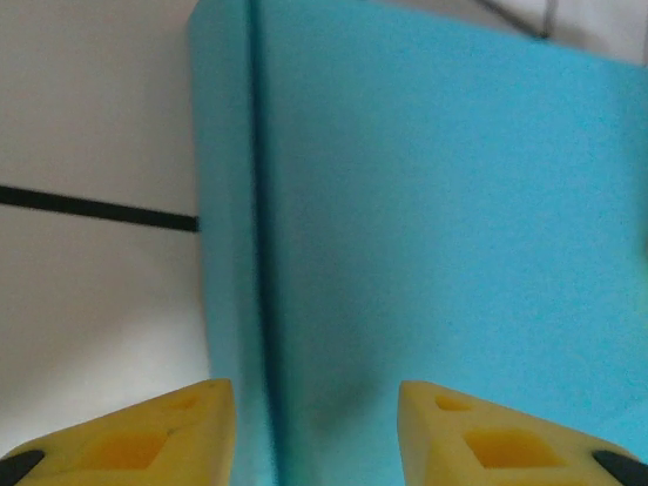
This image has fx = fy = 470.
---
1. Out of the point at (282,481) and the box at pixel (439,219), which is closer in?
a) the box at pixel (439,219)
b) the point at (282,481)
b) the point at (282,481)
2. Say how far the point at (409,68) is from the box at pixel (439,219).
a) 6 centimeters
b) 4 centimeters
b) 4 centimeters
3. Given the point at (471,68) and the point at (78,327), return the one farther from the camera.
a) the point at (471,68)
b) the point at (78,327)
a) the point at (471,68)
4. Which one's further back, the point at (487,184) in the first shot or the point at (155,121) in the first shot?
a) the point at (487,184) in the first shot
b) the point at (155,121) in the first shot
a) the point at (487,184) in the first shot
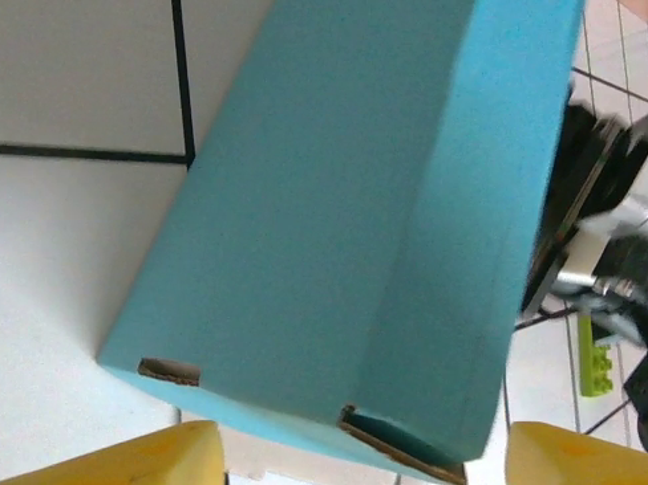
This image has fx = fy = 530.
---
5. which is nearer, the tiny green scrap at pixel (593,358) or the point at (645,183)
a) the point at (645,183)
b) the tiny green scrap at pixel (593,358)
a) the point at (645,183)
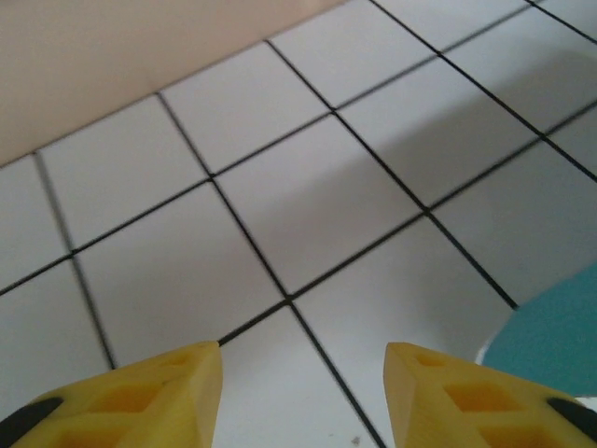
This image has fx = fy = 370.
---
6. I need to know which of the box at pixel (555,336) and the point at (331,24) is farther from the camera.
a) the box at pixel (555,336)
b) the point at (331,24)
b) the point at (331,24)
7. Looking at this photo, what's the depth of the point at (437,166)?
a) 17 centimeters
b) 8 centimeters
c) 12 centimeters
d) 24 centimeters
d) 24 centimeters
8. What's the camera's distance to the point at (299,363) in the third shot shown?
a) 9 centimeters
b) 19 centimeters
b) 19 centimeters
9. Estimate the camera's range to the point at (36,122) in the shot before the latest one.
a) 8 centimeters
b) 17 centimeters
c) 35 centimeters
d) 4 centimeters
b) 17 centimeters
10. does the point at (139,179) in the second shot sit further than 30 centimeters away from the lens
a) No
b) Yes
a) No
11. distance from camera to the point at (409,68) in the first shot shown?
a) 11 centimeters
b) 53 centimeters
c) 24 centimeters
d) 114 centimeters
a) 11 centimeters
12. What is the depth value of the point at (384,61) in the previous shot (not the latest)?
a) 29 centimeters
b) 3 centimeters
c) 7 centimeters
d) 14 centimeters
d) 14 centimeters
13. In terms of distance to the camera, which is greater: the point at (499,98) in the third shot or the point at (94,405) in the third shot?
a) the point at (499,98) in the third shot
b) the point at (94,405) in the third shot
a) the point at (499,98) in the third shot
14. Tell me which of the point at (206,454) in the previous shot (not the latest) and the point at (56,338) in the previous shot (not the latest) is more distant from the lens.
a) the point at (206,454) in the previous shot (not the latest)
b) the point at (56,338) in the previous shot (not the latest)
b) the point at (56,338) in the previous shot (not the latest)
